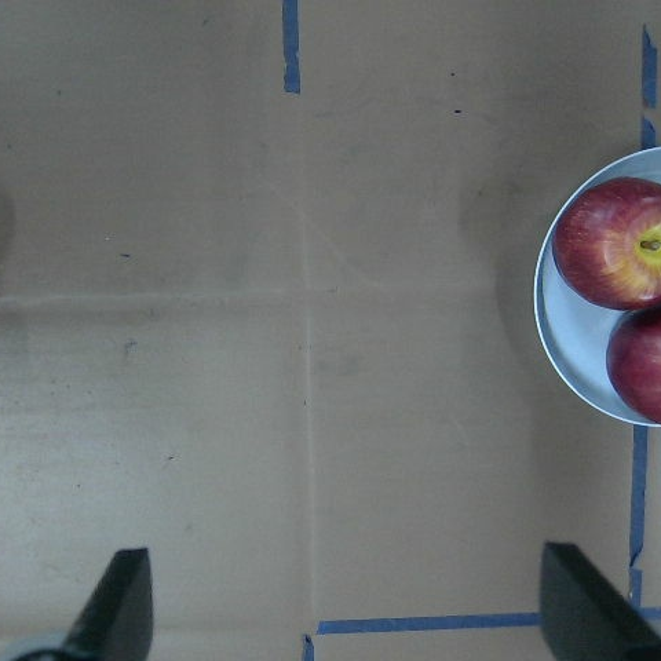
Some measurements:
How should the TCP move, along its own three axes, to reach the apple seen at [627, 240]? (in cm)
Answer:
Move 17.3 centimetres to the right, 8.9 centimetres up and 21.1 centimetres forward.
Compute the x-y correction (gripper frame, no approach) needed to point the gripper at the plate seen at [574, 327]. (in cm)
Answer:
Aligning the claw with the plate seen at [574, 327] in the end effector's frame takes 17.2 centimetres to the right and 3.4 centimetres up.
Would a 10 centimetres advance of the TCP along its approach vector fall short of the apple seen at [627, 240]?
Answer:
Yep
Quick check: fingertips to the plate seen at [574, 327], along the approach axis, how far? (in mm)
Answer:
About 272 millimetres, forward only.
